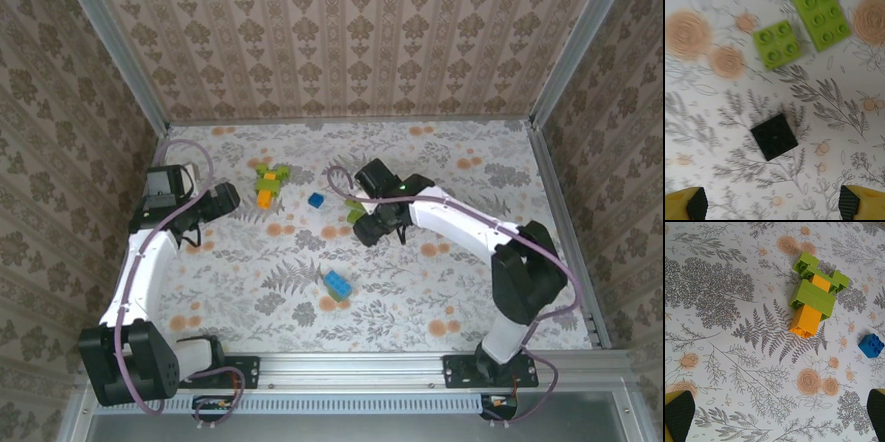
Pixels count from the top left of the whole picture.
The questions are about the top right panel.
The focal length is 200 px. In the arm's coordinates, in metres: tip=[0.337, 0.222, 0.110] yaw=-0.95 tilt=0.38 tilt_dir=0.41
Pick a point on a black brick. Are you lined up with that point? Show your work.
Black brick: at (774, 136)
Where the gripper would land: (765, 157)
Error right in the picture: about 0.008 m
Error up in the picture: about 0.018 m
Picture right, in the arm's axes = (cos(yaw), sin(yaw)) = (cos(-0.95), sin(-0.95)) = (0.582, -0.813)
Picture up, in the arm's axes = (-sin(yaw), cos(yaw)) = (0.813, 0.582)
Move = error right * picture right + error up * picture up = 0.008 * (0.582, -0.813) + 0.018 * (0.813, 0.582) = (0.019, 0.004) m
Target = tip + move = (0.337, 0.222) + (0.019, 0.004) = (0.356, 0.226) m
Length of the move = sqrt(0.019^2 + 0.004^2) = 0.019 m
Lined up (within 0.02 m)? 0.019 < 0.02, so yes
